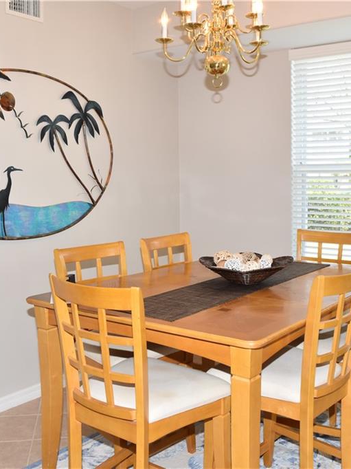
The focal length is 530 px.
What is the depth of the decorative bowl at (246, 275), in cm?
258.1
